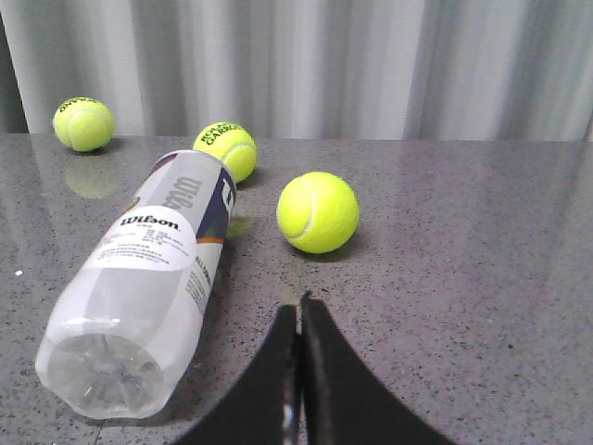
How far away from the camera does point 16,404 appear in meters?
0.244

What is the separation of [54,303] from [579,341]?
349mm

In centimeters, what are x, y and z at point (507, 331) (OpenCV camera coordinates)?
(14.1, 7.9, 30.3)

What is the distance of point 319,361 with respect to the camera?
0.278 ft

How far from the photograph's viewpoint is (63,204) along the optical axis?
44.4 centimetres

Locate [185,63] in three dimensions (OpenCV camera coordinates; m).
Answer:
(-0.147, -0.201, 0.623)

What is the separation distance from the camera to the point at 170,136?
2.082ft

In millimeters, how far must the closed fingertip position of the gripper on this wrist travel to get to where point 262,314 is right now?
198

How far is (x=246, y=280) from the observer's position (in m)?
0.343

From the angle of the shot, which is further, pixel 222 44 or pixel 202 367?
pixel 222 44

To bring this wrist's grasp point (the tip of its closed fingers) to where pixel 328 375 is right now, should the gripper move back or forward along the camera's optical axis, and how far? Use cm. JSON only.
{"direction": "back", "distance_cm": 3.7}

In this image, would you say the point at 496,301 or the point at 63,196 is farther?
the point at 63,196

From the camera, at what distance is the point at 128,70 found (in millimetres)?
611

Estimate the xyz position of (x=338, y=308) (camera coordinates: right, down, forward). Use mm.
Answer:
(31, 67, 316)

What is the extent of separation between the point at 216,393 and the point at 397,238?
0.711ft

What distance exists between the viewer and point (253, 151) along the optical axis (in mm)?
485

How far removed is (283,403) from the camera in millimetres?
72

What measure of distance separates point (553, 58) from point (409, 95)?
0.202 metres

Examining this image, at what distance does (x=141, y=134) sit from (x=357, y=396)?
63.9 centimetres

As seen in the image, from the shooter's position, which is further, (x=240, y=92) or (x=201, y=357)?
(x=240, y=92)

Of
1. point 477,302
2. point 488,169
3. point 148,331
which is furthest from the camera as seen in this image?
point 488,169

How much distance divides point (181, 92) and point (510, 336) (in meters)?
0.520

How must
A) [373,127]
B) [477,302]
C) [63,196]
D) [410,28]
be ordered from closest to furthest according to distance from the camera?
[477,302], [63,196], [410,28], [373,127]

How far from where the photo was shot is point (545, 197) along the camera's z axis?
49.2 centimetres

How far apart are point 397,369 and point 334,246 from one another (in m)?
0.116

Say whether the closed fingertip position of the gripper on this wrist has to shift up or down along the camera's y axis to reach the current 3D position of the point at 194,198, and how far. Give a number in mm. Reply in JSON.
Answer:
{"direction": "up", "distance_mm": 41}

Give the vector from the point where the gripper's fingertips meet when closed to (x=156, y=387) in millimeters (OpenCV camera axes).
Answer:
(-69, 52, 105)
